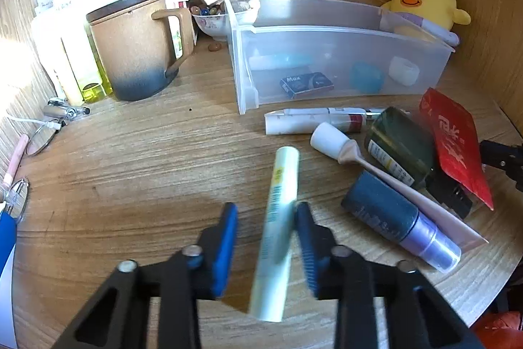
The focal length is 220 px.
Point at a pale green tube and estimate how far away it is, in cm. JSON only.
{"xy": [280, 195], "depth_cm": 12.3}
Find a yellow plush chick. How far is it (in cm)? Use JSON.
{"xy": [426, 0], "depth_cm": 24.7}
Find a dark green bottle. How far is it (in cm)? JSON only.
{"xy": [401, 144], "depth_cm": 12.7}
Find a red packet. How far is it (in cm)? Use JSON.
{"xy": [451, 144], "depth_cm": 11.3}
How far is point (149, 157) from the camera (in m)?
0.161
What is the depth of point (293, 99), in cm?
20.1
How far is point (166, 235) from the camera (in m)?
0.120
